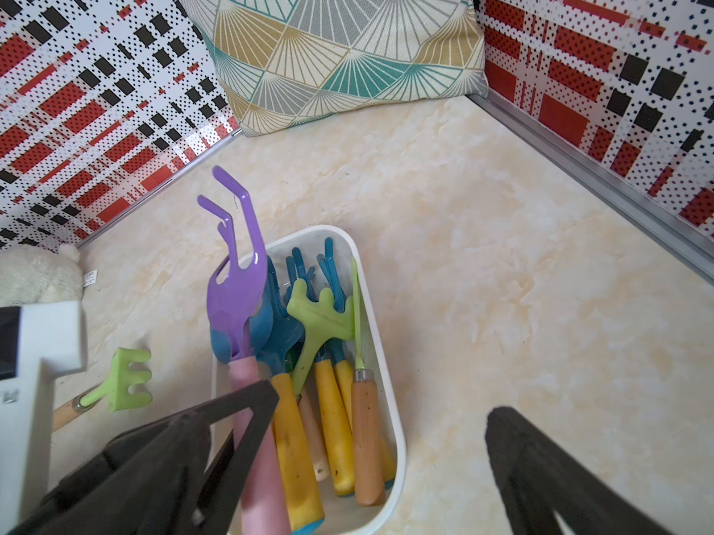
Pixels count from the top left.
### Estimate how far pixel (516,233) lies from pixel (492,445) in the physical scene. Report lengths in centimetres. Just the number.
27.4

### Which object, pixel (642,35) or pixel (492,445), has more distance to the camera?
pixel (642,35)

### Compare the depth of pixel (516,233) and pixel (221,94); which is closer to the camera?
pixel (516,233)

### How far is pixel (305,288) away from pixel (203,443)? Report lengths in centimetres. Just the number.
20.3

